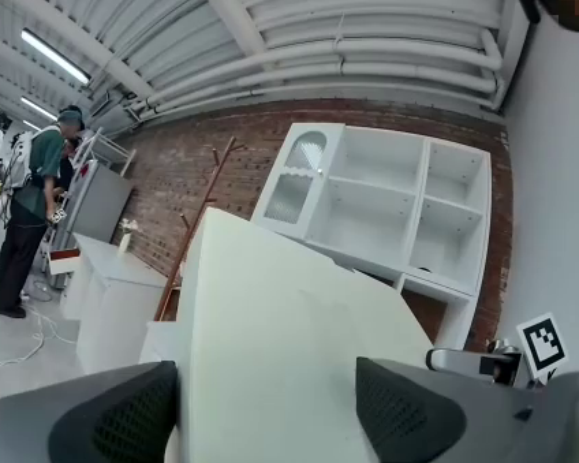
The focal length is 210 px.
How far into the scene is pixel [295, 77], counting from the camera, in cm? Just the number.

144.9

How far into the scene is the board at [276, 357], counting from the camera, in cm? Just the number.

7.9

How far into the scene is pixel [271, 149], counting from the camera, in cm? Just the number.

157.9

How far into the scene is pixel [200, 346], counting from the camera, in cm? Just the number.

6.3

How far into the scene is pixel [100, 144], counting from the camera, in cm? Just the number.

209.5

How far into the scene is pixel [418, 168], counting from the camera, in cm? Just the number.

90.9

